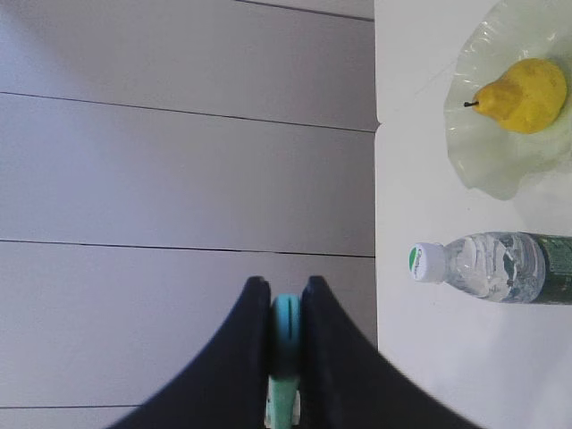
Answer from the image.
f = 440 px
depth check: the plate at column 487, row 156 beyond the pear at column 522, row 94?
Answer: Yes
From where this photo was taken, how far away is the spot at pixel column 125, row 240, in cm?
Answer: 135.1 centimeters
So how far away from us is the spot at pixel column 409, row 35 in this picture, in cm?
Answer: 82.5 centimeters
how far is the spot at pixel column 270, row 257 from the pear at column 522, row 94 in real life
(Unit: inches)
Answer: 43.2 inches
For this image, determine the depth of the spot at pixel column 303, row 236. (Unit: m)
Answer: 1.482 meters
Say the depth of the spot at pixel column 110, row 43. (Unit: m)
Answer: 1.402 meters
